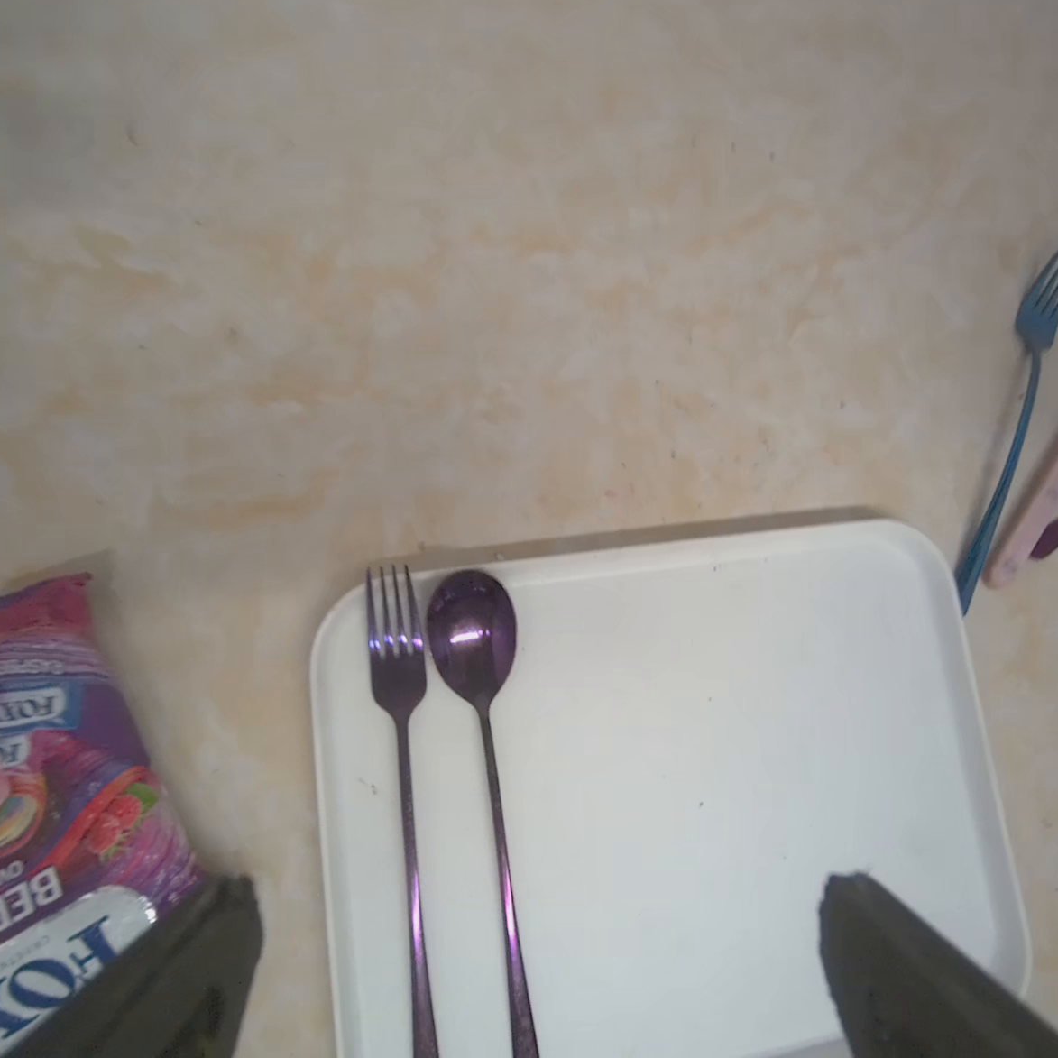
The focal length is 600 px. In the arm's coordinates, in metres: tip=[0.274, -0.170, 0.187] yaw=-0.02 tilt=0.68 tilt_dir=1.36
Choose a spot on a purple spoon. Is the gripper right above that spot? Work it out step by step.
Purple spoon: pixel (471, 616)
Going straight down, the gripper lands at: (456, 751)
Error right in the picture ≈ 0.005 m
Error up in the picture ≈ 0.052 m
Picture right, in the arm's axes = (cos(yaw), sin(yaw)) = (cos(-0.02), sin(-0.02)) = (1.000, -0.020)
Picture up, in the arm's axes = (-sin(yaw), cos(yaw)) = (0.020, 1.000)
Move = error right * picture right + error up * picture up = 0.005 * (1.000, -0.020) + 0.052 * (0.020, 1.000) = (0.006, 0.052) m
Target = tip + move = (0.274, -0.170) + (0.006, 0.052) = (0.280, -0.118) m
Length of the move = sqrt(0.006^2 + 0.052^2) = 0.052 m
Lined up (within 0.02 m)? 0.052 >= 0.02, so no
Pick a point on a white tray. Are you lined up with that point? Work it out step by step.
White tray: pixel (735, 710)
Going straight down, the gripper lands at: (456, 751)
Error right in the picture ≈ 0.129 m
Error up in the picture ≈ 0.016 m
Picture right, in the arm's axes = (cos(yaw), sin(yaw)) = (cos(-0.02), sin(-0.02)) = (1.000, -0.020)
Picture up, in the arm's axes = (-sin(yaw), cos(yaw)) = (0.020, 1.000)
Move = error right * picture right + error up * picture up = 0.129 * (1.000, -0.020) + 0.016 * (0.020, 1.000) = (0.129, 0.013) m
Target = tip + move = (0.274, -0.170) + (0.129, 0.013) = (0.403, -0.157) m
Length of the move = sqrt(0.129^2 + 0.013^2) = 0.130 m
Lined up (within 0.02 m)? 0.130 >= 0.02, so no
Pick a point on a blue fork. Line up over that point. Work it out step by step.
Blue fork: pixel (1053, 285)
Going straight down, the gripper lands at: (456, 751)
Error right in the picture ≈ 0.334 m
Error up in the picture ≈ 0.235 m
Picture right, in the arm's axes = (cos(yaw), sin(yaw)) = (cos(-0.02), sin(-0.02)) = (1.000, -0.020)
Picture up, in the arm's axes = (-sin(yaw), cos(yaw)) = (0.020, 1.000)
Move = error right * picture right + error up * picture up = 0.334 * (1.000, -0.020) + 0.235 * (0.020, 1.000) = (0.339, 0.228) m
Target = tip + move = (0.274, -0.170) + (0.339, 0.228) = (0.613, 0.058) m
Length of the move = sqrt(0.339^2 + 0.228^2) = 0.409 m
Already lined up (within 0.02 m)? 0.409 >= 0.02, so no
